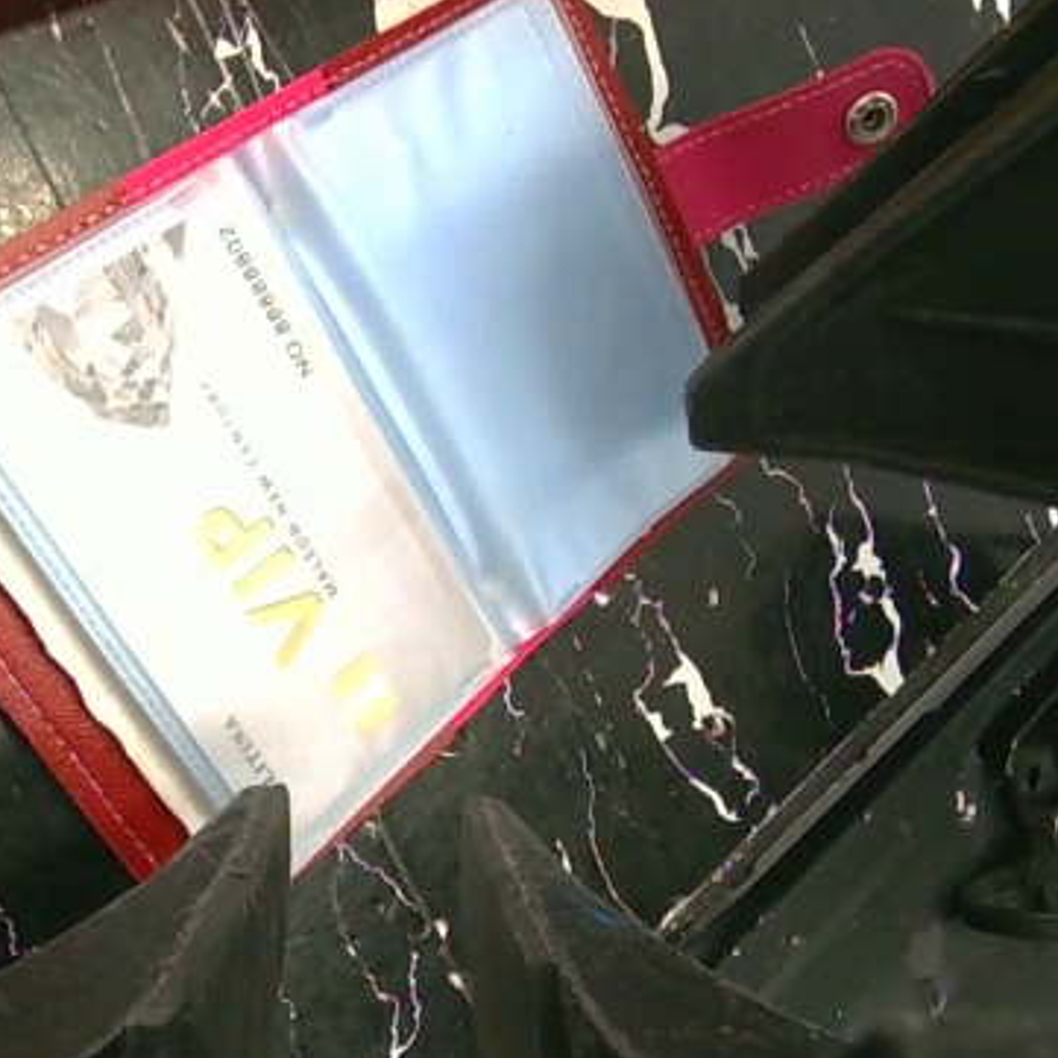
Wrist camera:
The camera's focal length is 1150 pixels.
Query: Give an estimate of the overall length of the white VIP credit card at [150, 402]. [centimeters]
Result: 9 cm
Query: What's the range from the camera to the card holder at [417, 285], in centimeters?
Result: 19 cm
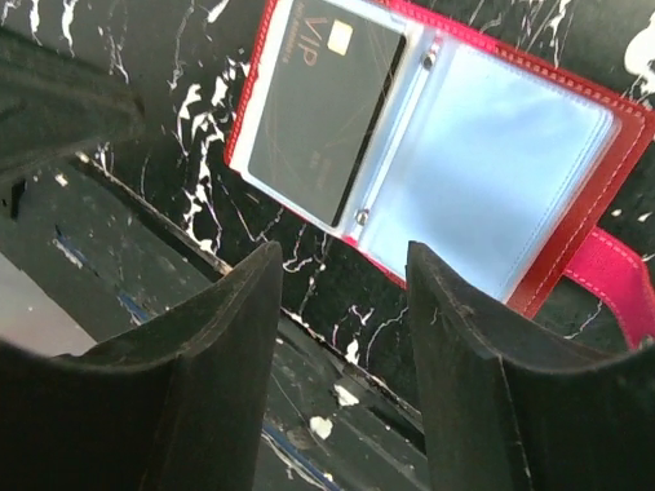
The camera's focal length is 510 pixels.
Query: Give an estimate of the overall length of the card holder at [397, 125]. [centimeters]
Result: 16 cm
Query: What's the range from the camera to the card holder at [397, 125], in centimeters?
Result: 19 cm
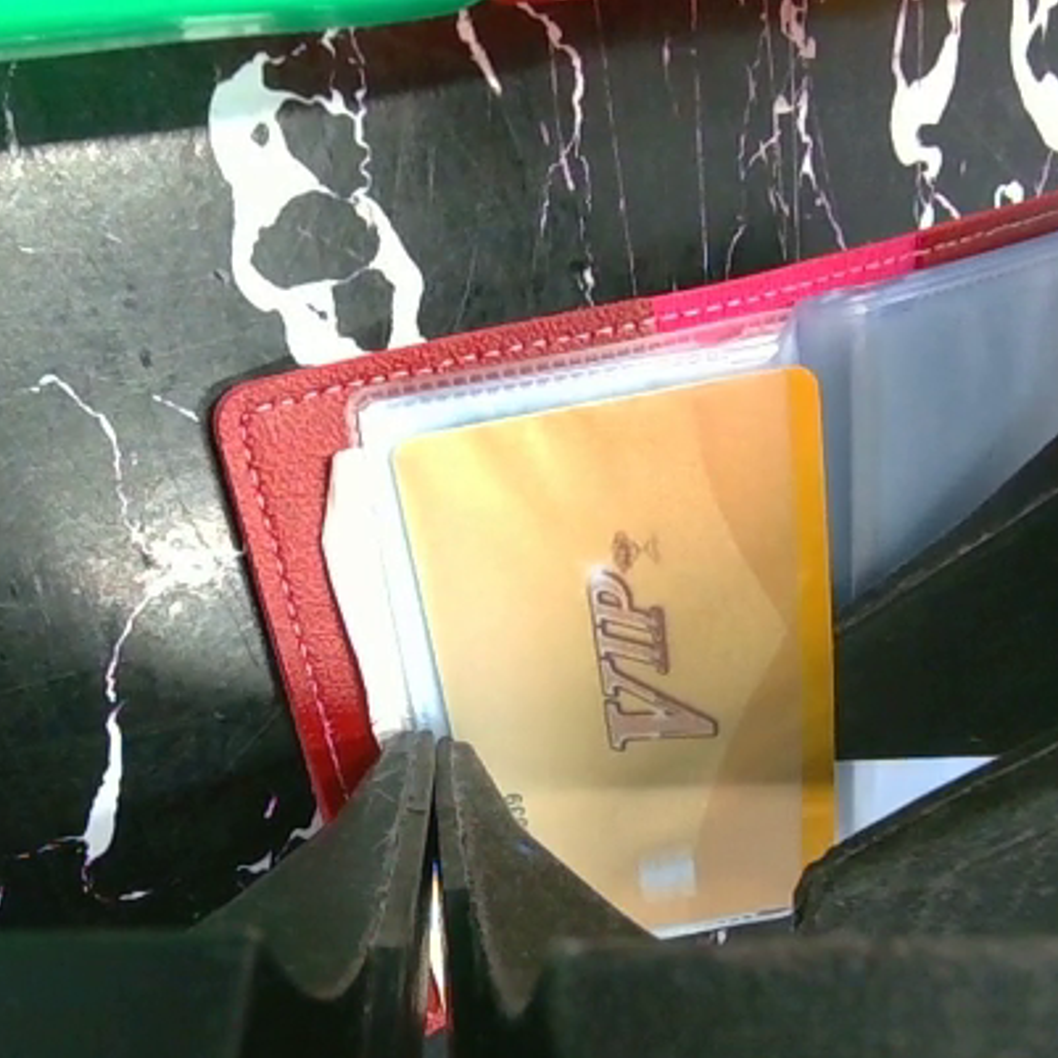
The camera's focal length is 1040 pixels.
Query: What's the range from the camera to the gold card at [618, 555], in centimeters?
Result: 14 cm
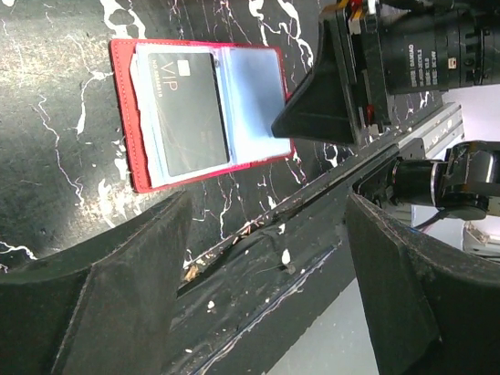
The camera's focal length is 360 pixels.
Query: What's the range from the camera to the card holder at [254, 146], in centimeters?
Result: 30 cm
